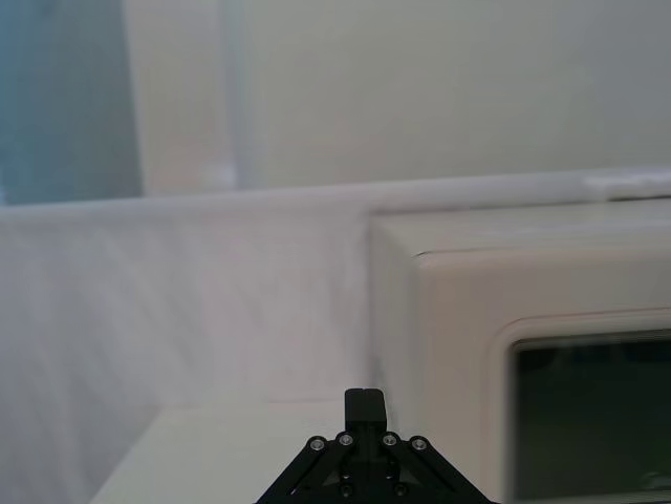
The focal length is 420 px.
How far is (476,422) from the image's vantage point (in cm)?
24.5

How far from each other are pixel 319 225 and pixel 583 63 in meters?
0.478

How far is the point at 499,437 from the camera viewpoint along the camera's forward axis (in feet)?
0.820

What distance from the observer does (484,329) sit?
0.235 meters

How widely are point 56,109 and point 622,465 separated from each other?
0.755 m

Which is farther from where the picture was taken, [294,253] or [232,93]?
[232,93]

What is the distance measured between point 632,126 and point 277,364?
65.3 centimetres

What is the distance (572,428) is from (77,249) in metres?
0.565

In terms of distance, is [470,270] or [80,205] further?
[80,205]

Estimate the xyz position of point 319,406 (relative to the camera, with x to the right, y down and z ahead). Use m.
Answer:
(-0.027, 0.209, 0.561)

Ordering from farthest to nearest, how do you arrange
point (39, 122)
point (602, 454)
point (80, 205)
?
point (39, 122)
point (80, 205)
point (602, 454)

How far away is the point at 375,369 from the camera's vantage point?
1.798ft

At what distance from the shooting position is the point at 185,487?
16.62 inches

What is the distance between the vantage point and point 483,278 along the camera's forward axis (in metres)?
0.230

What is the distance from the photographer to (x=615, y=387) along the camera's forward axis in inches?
10.08

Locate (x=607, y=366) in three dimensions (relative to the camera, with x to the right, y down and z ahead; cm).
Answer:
(16.4, 7.0, 25.2)

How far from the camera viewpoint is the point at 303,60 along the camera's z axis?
0.595 meters

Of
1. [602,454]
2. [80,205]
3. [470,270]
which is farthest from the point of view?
[80,205]

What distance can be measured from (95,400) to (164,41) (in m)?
0.508

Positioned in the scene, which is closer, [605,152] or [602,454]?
[602,454]

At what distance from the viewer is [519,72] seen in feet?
2.032

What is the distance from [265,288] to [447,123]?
0.362 m

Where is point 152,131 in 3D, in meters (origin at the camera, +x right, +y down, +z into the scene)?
(-0.272, -0.175, 0.602)
